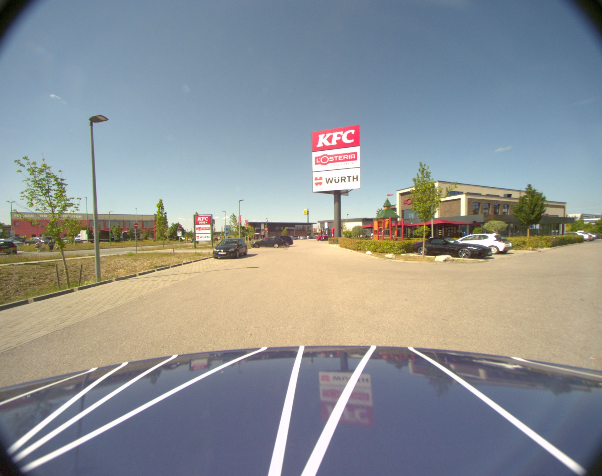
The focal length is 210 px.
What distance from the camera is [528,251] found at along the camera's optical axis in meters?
17.0

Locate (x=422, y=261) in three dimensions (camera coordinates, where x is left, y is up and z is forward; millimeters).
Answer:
(-6896, -1231, 12157)

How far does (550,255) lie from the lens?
575 inches

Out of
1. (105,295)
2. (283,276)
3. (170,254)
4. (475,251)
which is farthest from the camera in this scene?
(170,254)

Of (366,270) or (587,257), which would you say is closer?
(366,270)

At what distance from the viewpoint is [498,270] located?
9.39 meters

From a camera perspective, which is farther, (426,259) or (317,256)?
(317,256)

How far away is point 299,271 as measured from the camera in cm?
1008

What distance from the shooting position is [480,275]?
8.18 m

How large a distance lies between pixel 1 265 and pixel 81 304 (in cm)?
1504

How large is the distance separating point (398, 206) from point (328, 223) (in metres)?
32.2

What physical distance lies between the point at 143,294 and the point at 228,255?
8485 mm

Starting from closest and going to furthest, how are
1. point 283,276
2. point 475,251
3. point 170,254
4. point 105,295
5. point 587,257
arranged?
point 105,295, point 283,276, point 475,251, point 587,257, point 170,254

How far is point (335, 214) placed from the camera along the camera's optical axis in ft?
123

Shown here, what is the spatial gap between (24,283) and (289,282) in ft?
44.7

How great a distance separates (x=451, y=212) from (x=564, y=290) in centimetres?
2891

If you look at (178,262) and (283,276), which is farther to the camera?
(178,262)

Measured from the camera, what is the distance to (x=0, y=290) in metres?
9.60

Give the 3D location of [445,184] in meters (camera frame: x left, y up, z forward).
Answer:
(-21.77, 8.52, 32.14)

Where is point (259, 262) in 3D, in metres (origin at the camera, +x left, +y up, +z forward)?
(2.81, -1.44, 13.87)

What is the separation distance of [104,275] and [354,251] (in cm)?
1871

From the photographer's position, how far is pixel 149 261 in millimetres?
15136

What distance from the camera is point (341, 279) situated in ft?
26.8
